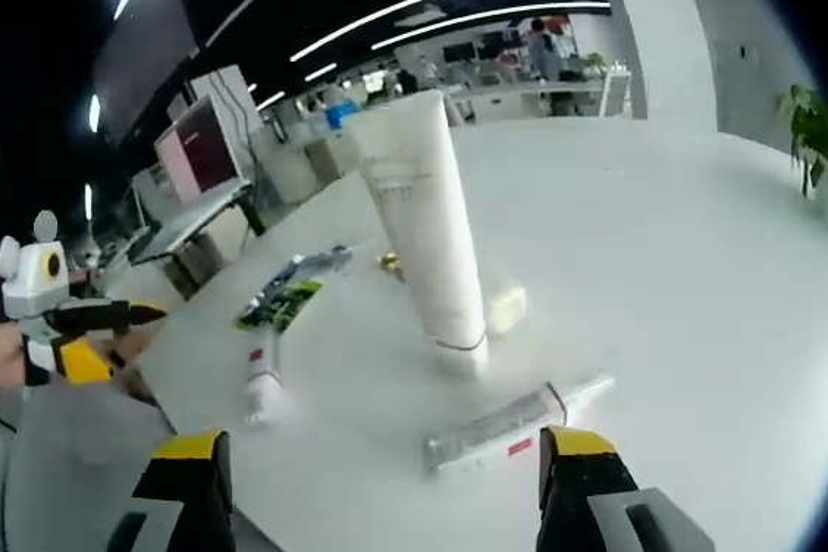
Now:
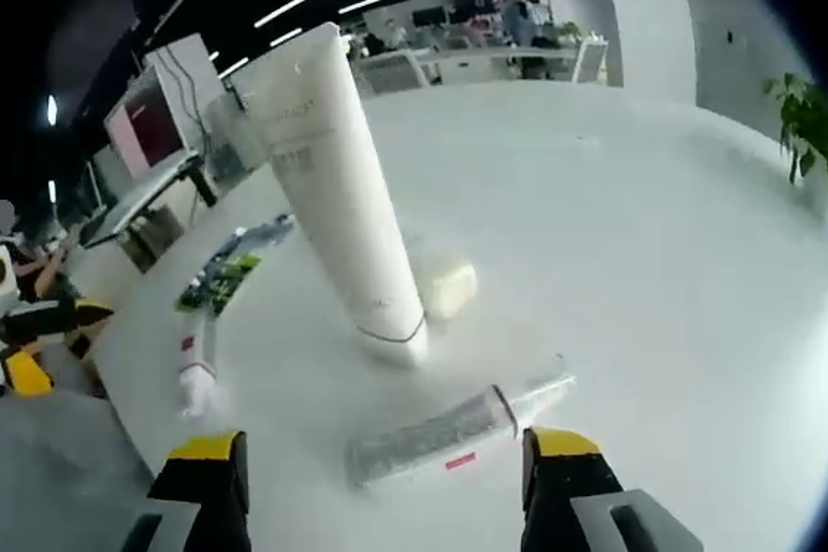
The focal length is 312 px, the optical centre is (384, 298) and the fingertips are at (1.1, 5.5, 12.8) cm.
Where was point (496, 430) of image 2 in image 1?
[552, 418]
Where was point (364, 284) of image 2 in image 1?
[446, 296]
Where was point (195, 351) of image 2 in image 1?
[265, 362]
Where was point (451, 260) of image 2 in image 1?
[501, 282]
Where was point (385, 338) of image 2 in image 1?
[454, 347]
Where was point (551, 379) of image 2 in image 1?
[593, 379]
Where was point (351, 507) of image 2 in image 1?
[420, 494]
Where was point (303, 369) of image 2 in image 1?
[372, 377]
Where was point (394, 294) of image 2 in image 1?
[467, 309]
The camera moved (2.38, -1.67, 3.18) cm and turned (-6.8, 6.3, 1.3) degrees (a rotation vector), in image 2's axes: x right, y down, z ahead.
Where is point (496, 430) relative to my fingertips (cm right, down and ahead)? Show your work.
In image 1: (552, 418)
Lens distortion: noticeable, but triangulation still works here
Without the rotation = (552, 418) rotated by (6.8, -6.3, -1.3) degrees = (507, 369)
Parallax in y = 369 - 430 = -61 px
Pixels from centre = 369 - 298 = 71 px
Depth = (focal length × move down - pixels from centre × move ahead) / parallax = (312 × (-1.67) - 71 × 3.18) / (-61) = (-521.04 - 225.78) / (-61) = -746.82 / (-61) = 12.2 cm
Right of the camera ≈ 5.0 cm
Down from the camera ≈ 5.8 cm
From the fingertips = (right, down, depth) - fingertips = (5.0, 5.8, 12.2) - (1.1, 5.5, 12.8) = (3.9, 0.3, -0.6) cm
Would closing now pinch that exact spot? maybe
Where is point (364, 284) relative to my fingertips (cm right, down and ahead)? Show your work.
In image 1: (446, 296)
Lens distortion: small
Without the rotation = (446, 296) rotated by (6.8, -6.3, -1.3) degrees = (411, 258)
Parallax in x = 411 - 364 = 47 px
Pixels from centre = 411 - 384 = 27 px
Depth = (focal length × move right - pixels from centre × move ahead) / parallax = (312 × 2.38 - 27 × 3.18) / 47 = (742.56 - 85.86) / 47 = 656.7 / 47 = 14.0 cm
Right of the camera = (x - centre x) × depth / focal length = (364 - 384) × 14.0 / 312 = -0.9 cm
Down from the camera = (y - centre y) × depth / focal length = (284 - 298) × 14.0 / 312 = -0.6 cm
From the fingertips = (right, down, depth) - fingertips = (-0.9, -0.6, 14.0) - (1.1, 5.5, 12.8) = (-2.0, -6.1, 1.2) cm
Would closing now pinch that exact spot? no
